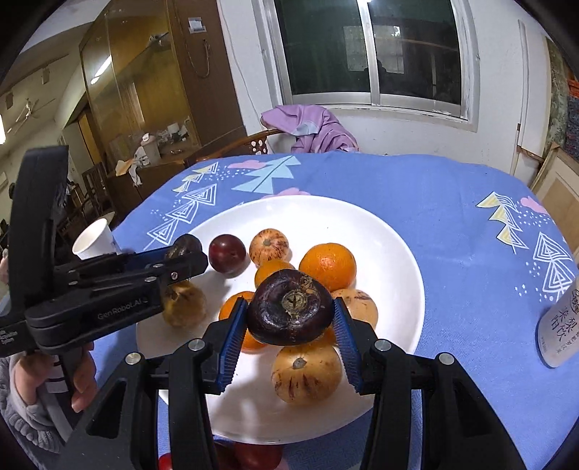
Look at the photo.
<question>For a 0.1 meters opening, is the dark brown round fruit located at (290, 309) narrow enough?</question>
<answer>Yes.</answer>
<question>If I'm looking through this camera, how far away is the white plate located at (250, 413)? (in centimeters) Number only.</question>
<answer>11.8</answer>
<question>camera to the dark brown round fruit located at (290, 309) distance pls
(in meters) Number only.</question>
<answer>0.110</answer>
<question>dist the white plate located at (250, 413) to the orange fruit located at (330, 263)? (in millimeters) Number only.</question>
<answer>125</answer>
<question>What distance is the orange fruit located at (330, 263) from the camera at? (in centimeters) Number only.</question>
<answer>16.4</answer>
